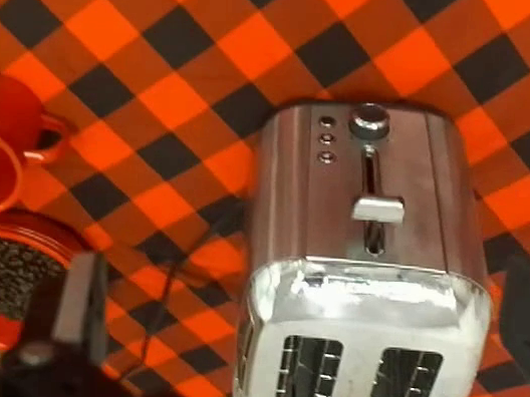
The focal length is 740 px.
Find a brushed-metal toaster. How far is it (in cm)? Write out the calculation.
Pixel: (368, 301)
Endpoints: (249, 272), (488, 293)
Size in pixels = sqrt((488 - 249)^2 + (293 - 272)^2) = 240 px
Actual size: about 14.3 cm
Distance from the camera = focal length * actual size / size in pixels = 740 * 14.3 / 240 = 44.1 cm
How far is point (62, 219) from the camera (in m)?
0.696
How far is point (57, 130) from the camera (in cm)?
60.4
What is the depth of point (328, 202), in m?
0.477
